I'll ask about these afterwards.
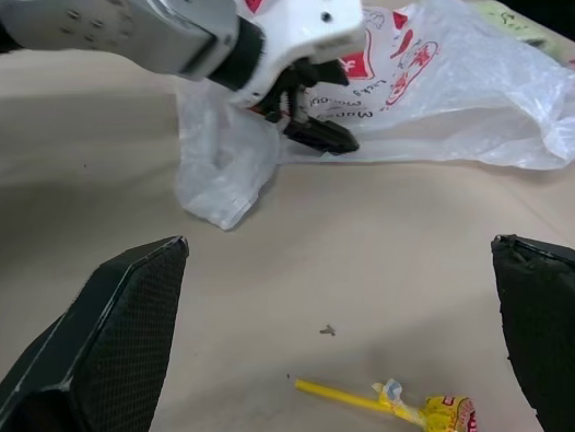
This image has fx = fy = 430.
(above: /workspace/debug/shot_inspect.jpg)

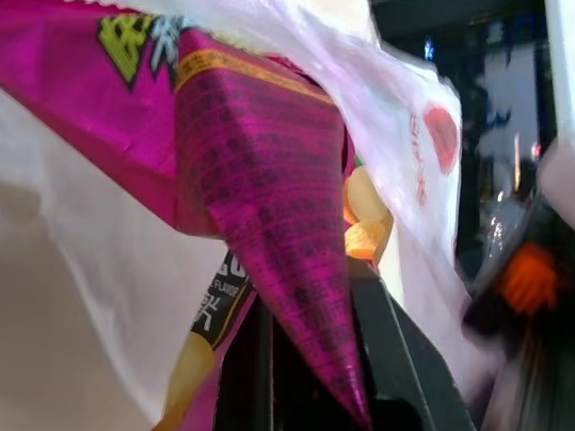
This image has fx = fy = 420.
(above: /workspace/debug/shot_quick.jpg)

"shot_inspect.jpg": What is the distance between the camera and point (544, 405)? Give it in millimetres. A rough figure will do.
76 mm
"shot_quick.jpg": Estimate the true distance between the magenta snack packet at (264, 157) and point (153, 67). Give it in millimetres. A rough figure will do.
49 mm
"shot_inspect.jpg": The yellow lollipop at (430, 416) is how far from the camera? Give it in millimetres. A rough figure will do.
188 mm
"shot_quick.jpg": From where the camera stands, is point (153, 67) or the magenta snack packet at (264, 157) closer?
the magenta snack packet at (264, 157)
